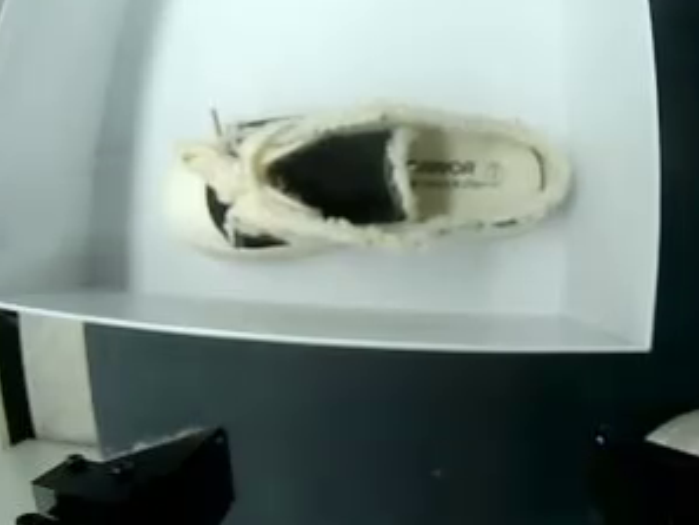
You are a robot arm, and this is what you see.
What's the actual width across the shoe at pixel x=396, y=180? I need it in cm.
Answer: 7 centimeters
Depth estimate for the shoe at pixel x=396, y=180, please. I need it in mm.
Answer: 261 millimeters
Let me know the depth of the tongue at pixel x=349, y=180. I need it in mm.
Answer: 282 millimeters
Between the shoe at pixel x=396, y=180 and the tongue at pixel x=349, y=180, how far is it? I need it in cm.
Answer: 3 centimeters
